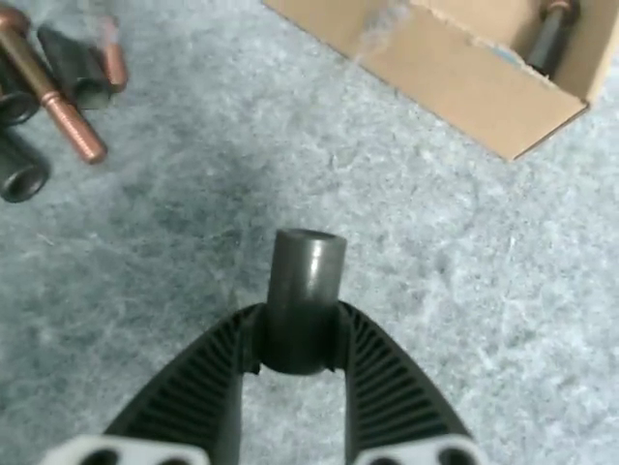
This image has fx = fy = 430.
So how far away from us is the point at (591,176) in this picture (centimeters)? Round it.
22cm.
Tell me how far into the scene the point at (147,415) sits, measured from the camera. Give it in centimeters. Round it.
About 8cm from the camera.
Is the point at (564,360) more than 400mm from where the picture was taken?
nope
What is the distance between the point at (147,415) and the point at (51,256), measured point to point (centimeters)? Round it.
roughly 10cm
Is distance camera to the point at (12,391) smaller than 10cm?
nope
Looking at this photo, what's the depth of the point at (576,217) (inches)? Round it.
Looks like 8in.
